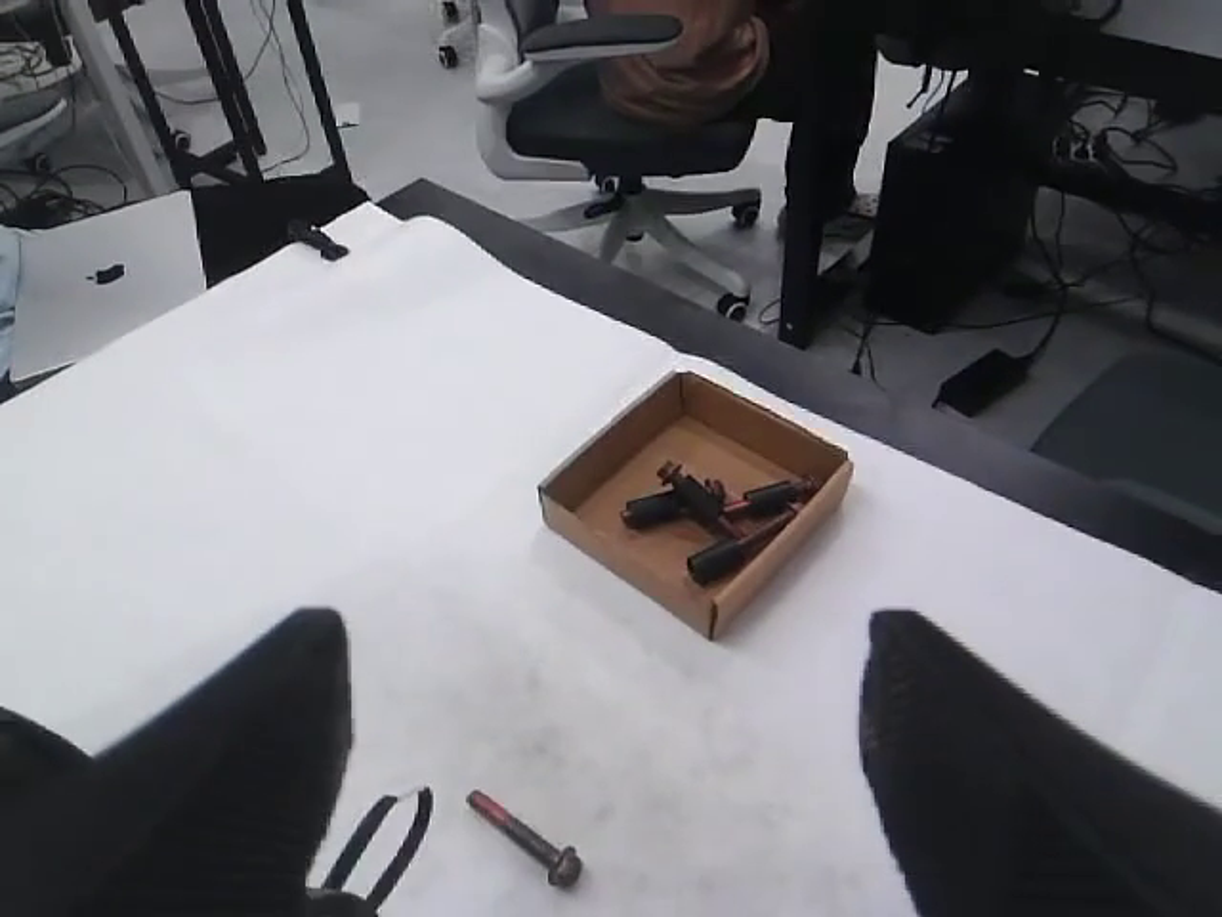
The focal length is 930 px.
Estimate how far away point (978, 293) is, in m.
1.931
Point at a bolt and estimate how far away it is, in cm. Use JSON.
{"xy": [562, 864], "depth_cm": 47.5}
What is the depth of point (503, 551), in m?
0.637
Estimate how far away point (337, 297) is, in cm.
85.9
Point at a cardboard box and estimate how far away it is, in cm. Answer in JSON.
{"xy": [690, 421], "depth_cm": 70.9}
